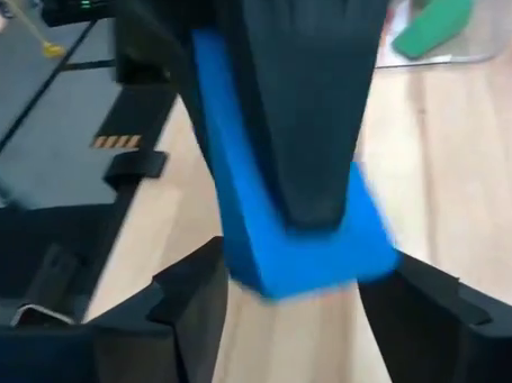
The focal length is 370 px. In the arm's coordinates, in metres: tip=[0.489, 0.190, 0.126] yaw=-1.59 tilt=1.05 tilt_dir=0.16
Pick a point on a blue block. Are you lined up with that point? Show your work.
Blue block: at (286, 262)
Where the gripper would land, going straight down: (297, 247)
Error right in the image: about 0.005 m (measured in the arm's xy plane; from this camera angle, the point appears left of the landing spot)
Error up in the image: about -0.025 m
Image right, in the arm's axes = (cos(yaw), sin(yaw)) = (cos(-1.59), sin(-1.59)) = (-0.019, -1.000)
Image up, in the arm's axes = (-sin(yaw), cos(yaw)) = (1.000, -0.019)
Move = error right * image right + error up * image up = 0.005 * (-0.019, -1.000) + (-0.025) * (1.000, -0.019) = (-0.025, -0.005) m
Target = tip + move = (0.489, 0.190) + (-0.025, -0.005) = (0.464, 0.185) m
Distance to move = sqrt((-0.025)^2 + (-0.005)^2) = 0.025 m
Lined up (within 0.02 m)? 0.025 >= 0.02, so no
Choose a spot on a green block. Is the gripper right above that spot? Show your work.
Green block: at (441, 20)
Where the gripper would land, going straight down: (297, 247)
Error right in the image: about 0.118 m
Error up in the image: about 0.251 m
Image right, in the arm's axes = (cos(yaw), sin(yaw)) = (cos(-1.59), sin(-1.59)) = (-0.019, -1.000)
Image up, in the arm's axes = (-sin(yaw), cos(yaw)) = (1.000, -0.019)
Move = error right * image right + error up * image up = 0.118 * (-0.019, -1.000) + 0.251 * (1.000, -0.019) = (0.249, -0.123) m
Target = tip + move = (0.489, 0.190) + (0.249, -0.123) = (0.738, 0.067) m
Distance to move = sqrt(0.249^2 + (-0.123)^2) = 0.278 m
Lined up (within 0.02 m)? 0.278 >= 0.02, so no
